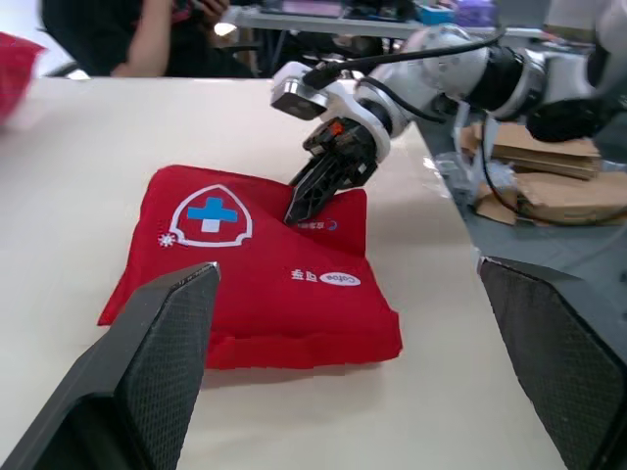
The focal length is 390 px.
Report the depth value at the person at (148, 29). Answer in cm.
87 cm

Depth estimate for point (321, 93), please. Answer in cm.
32 cm

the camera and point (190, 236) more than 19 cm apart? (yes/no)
yes

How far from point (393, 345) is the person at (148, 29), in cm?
92 cm

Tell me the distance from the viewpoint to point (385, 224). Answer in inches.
14 in

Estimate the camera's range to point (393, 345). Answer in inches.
10 in

